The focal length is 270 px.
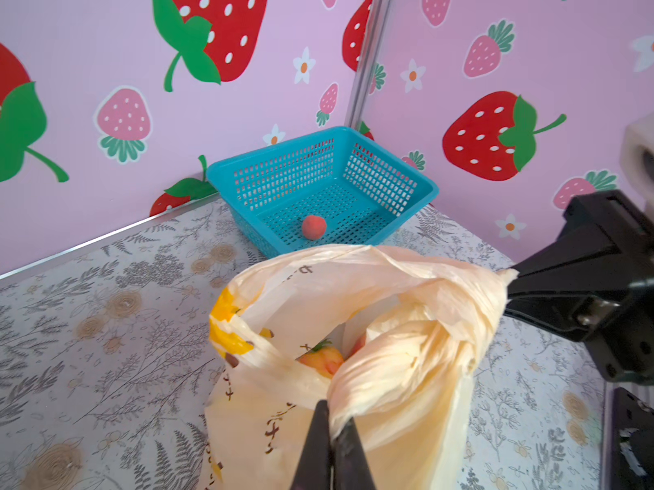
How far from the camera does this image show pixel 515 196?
1.988 ft

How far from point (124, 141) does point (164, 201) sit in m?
0.115

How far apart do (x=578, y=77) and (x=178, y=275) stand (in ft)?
2.394

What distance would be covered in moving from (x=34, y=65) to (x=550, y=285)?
0.518 m

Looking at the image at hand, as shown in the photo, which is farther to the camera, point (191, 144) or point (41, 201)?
point (191, 144)

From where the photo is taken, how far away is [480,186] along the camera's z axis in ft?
2.124

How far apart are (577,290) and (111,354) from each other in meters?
0.450

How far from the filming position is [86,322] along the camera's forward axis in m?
0.349

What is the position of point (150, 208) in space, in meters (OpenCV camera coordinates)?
(-0.312, -0.059, 0.498)

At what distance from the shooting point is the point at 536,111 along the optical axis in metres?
0.527

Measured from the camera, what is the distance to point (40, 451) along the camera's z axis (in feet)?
0.862

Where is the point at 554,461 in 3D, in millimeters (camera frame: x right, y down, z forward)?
(303, 268, 343)

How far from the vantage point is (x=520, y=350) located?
44.6cm

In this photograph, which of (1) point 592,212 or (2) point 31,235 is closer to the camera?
(1) point 592,212

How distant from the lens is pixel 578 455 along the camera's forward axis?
0.353 meters

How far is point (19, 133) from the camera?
13.01 inches

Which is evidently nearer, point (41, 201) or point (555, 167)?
point (41, 201)
